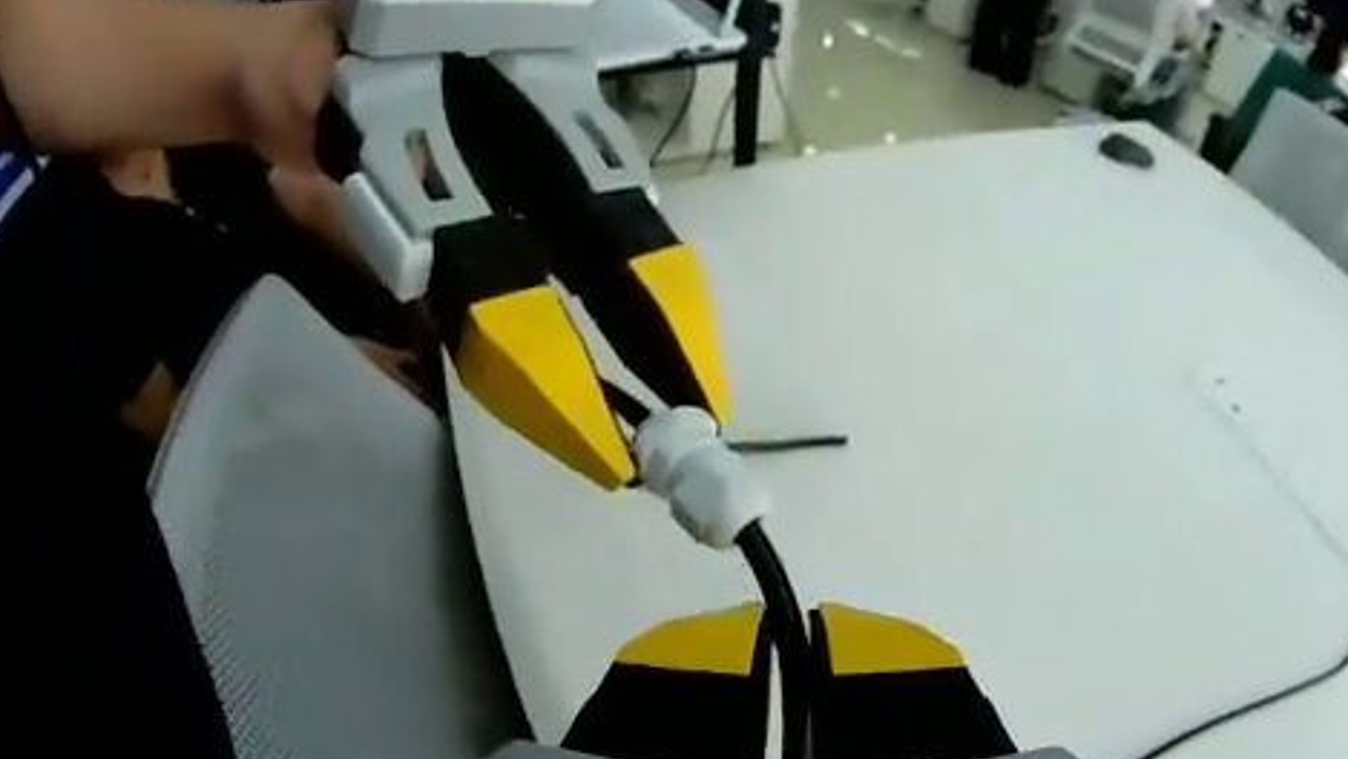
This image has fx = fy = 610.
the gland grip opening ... 1.7 centimeters.
